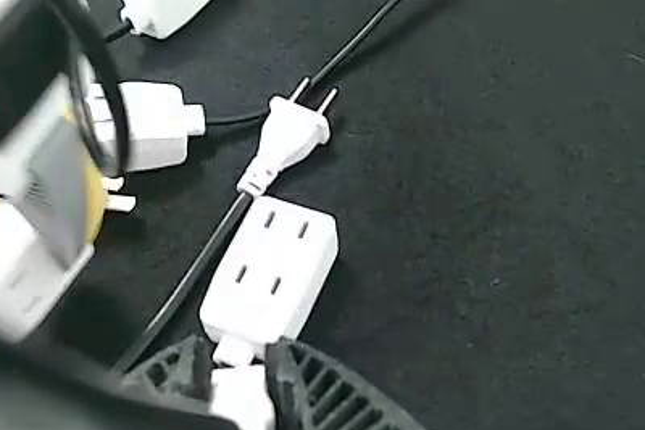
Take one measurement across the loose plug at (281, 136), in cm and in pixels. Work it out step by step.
Actual size: about 2.1 cm
Endpoints: (261, 128), (314, 149)
Apparent size = sqrt((314 - 261)^2 + (149 - 128)^2) = 57 px
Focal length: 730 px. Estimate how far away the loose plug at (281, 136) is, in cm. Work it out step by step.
Distance from the camera = focal length * actual size / apparent size = 730 * 2.1 / 57 = 26.9 cm
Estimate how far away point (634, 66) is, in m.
0.278
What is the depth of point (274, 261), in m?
0.228
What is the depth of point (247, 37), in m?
0.307
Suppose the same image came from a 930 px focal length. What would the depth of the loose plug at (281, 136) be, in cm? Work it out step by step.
Distance from the camera = focal length * actual size / apparent size = 930 * 2.1 / 57 = 34.3 cm
